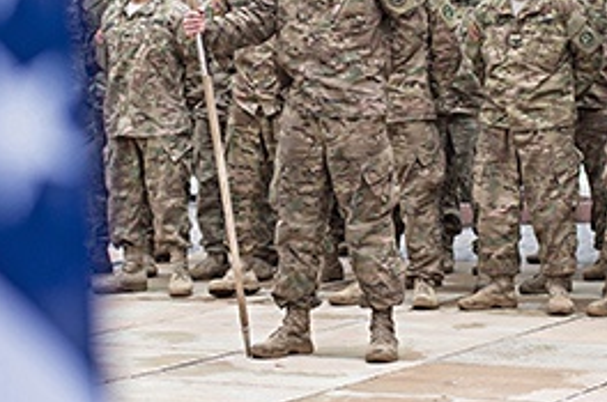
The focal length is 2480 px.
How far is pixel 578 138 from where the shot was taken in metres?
14.3

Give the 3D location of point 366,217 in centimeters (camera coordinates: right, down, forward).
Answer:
(27, 7, 1066)

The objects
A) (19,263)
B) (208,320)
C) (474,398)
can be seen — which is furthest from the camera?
(208,320)

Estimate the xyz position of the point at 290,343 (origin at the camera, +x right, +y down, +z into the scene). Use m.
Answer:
(-0.06, 0.63, 10.99)

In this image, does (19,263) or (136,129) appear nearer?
(19,263)

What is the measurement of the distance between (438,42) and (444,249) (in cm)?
200

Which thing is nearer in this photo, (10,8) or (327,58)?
(10,8)

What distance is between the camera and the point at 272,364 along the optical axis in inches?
424

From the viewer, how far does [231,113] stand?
1451 cm

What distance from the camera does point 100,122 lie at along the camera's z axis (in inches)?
578

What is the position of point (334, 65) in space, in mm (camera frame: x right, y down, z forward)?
(132, -578, 10580)

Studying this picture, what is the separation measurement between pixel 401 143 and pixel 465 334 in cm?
209

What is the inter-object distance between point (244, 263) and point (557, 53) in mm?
2543

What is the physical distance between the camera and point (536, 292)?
13.9 metres

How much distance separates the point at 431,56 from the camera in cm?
1351

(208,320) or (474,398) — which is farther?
(208,320)

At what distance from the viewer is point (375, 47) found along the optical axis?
10.6 metres

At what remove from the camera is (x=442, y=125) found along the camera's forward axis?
49.6ft

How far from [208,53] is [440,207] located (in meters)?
3.27

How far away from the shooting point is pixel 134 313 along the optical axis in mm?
13072

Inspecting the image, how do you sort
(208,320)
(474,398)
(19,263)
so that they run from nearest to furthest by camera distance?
(19,263), (474,398), (208,320)

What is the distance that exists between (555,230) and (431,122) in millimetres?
1285

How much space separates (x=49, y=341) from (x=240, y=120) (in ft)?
41.8
